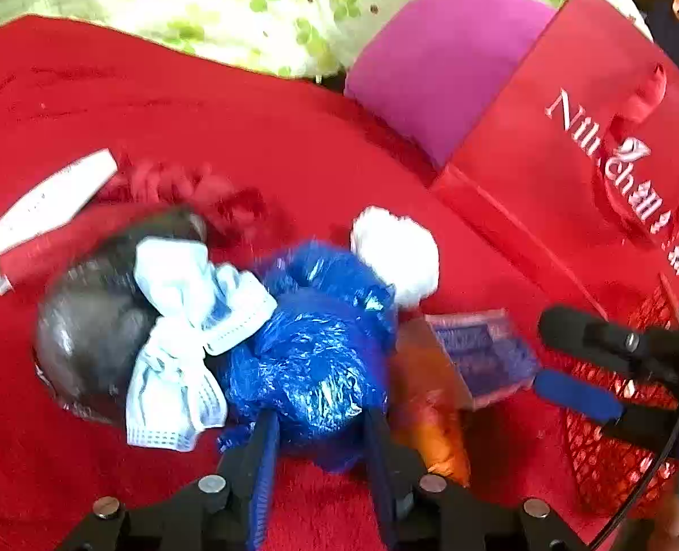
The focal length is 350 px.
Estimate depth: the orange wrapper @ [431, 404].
12.3 centimetres
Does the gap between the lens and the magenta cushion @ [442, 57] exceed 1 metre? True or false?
false
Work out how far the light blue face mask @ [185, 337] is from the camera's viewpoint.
10.7 centimetres
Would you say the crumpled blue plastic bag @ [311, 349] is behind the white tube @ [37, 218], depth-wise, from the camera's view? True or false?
false
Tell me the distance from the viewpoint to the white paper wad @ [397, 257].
16.4 centimetres
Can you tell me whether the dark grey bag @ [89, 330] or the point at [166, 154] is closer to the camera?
the dark grey bag @ [89, 330]
